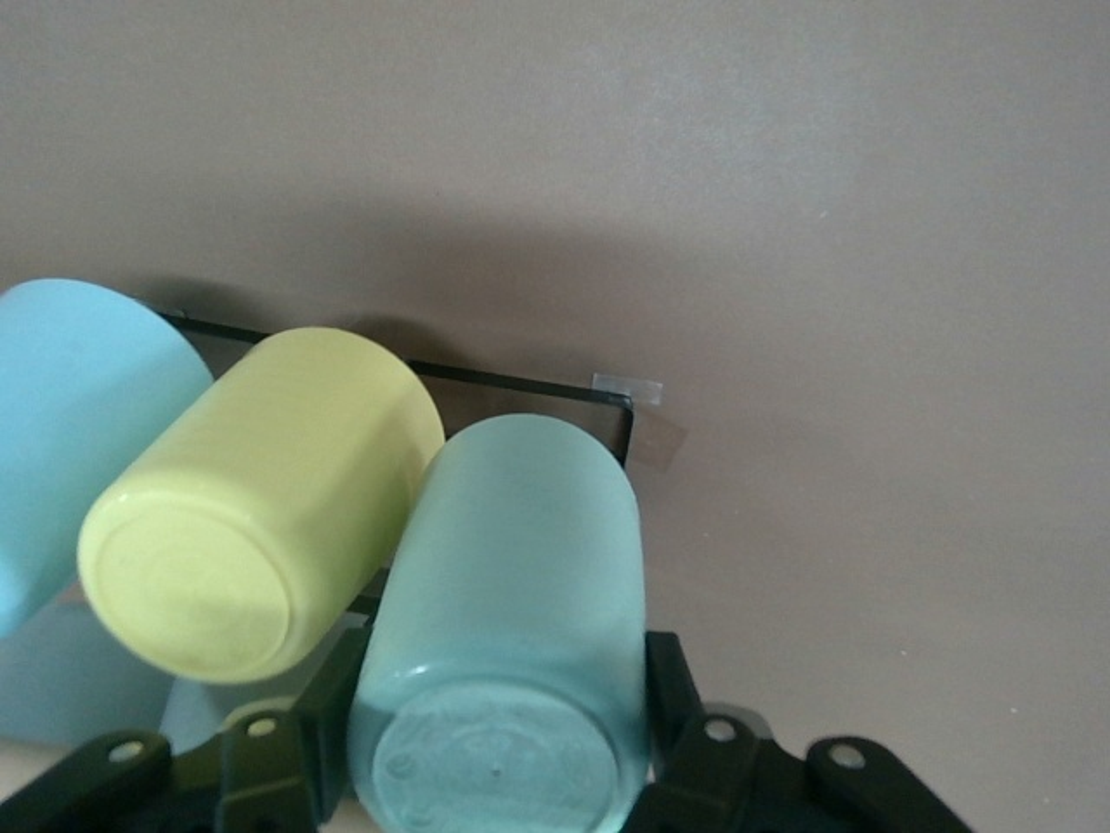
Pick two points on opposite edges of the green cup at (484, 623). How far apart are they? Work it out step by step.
Actual span ≈ 5.8 cm
Edge pixels: (373, 623), (644, 623)
Apparent span = 644 − 373 = 271 px
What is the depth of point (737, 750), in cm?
10.7
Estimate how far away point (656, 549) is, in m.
0.323
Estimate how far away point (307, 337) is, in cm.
19.9
